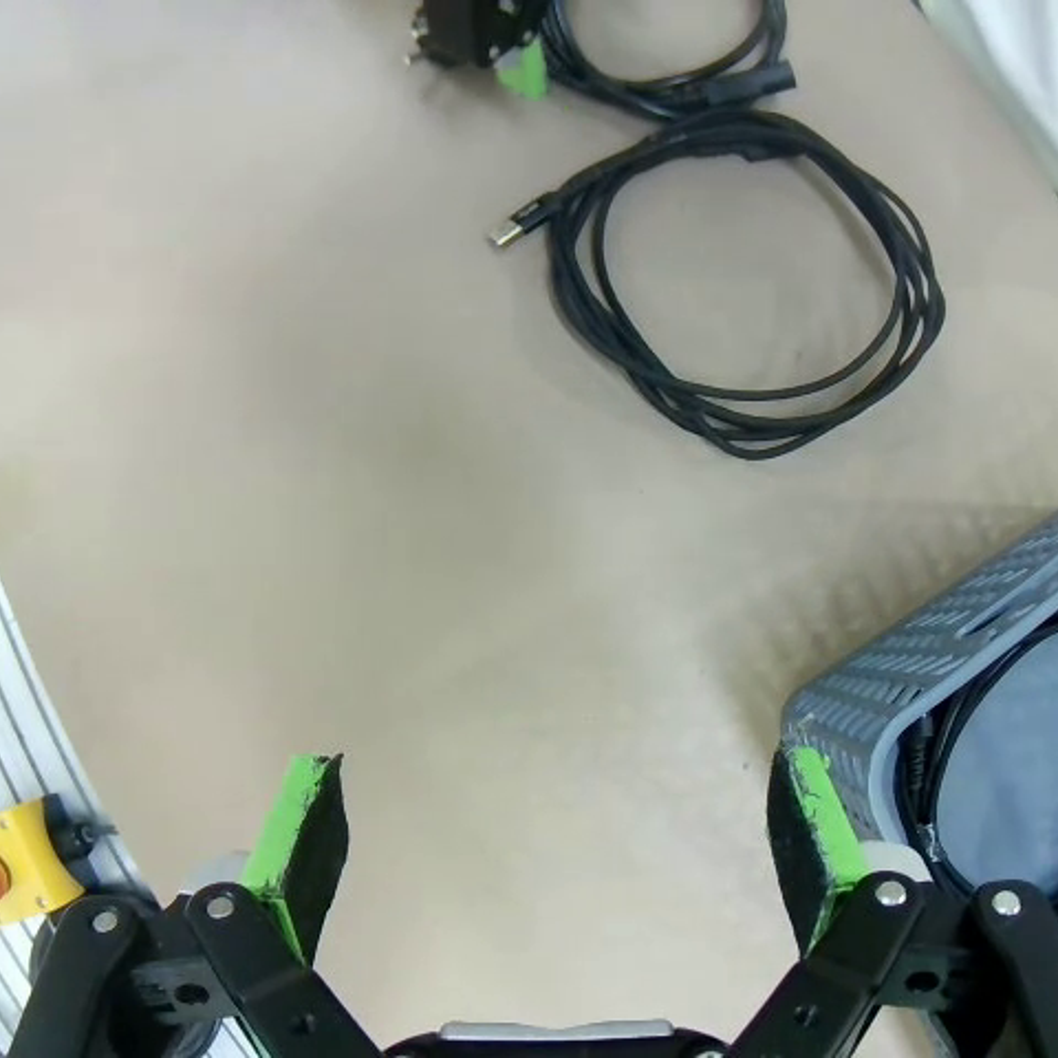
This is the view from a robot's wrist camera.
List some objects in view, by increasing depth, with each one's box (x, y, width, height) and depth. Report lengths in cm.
- coiled black cable: [540, 0, 256, 121]; 32.4 cm
- coiled black cable: [492, 108, 454, 353]; 34.1 cm

